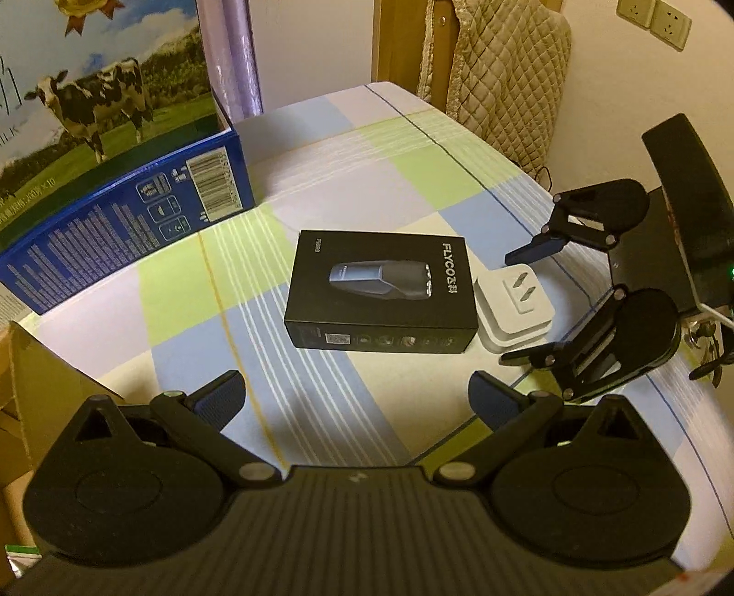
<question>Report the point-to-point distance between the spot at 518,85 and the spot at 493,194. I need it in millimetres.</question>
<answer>412 mm</answer>
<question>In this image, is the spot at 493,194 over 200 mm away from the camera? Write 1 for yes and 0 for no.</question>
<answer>1</answer>
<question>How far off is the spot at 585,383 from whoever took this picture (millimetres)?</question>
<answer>168 mm</answer>
